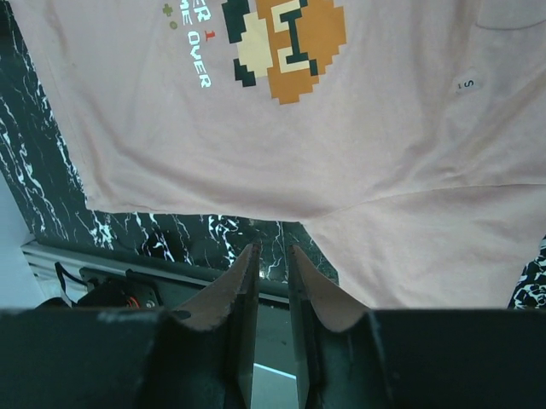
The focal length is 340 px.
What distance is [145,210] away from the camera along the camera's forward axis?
1.567 ft

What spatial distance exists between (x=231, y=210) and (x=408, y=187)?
7.84 inches

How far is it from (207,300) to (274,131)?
0.877 feet

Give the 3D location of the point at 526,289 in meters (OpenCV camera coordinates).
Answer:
(0.222, 0.072, 0.293)

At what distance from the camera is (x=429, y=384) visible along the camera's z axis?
0.031 metres

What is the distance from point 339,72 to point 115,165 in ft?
1.108

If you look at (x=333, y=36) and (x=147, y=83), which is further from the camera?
(x=147, y=83)

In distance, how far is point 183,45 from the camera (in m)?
0.338

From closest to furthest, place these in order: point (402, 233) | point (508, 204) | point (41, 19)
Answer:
1. point (508, 204)
2. point (402, 233)
3. point (41, 19)

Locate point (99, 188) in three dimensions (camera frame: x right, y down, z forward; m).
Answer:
(-0.268, -0.029, 0.502)

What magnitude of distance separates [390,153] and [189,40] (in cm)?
22.6

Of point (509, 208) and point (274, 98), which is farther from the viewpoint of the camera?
point (274, 98)

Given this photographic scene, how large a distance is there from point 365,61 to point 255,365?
17.83 inches

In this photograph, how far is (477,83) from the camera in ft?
0.782

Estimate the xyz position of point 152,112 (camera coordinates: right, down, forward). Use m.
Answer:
(-0.148, -0.114, 0.395)

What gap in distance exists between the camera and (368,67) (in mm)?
272

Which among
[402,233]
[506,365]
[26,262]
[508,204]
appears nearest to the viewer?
[506,365]

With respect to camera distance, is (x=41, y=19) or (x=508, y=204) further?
(x=41, y=19)

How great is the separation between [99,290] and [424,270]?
513mm

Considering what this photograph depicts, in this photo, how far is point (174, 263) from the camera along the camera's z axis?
50.6 centimetres

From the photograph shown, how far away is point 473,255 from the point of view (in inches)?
11.68

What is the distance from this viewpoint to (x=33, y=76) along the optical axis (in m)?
0.471

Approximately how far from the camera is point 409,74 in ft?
0.854

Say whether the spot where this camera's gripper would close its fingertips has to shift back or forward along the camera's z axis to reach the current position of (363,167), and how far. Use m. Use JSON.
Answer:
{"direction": "forward", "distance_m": 0.161}

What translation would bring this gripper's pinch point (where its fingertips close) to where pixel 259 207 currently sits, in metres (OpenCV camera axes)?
(-0.017, -0.020, 0.229)

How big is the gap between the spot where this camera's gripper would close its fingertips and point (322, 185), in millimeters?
196

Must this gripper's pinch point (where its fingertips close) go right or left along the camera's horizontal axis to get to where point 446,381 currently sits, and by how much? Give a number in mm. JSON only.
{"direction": "right", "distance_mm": 17}
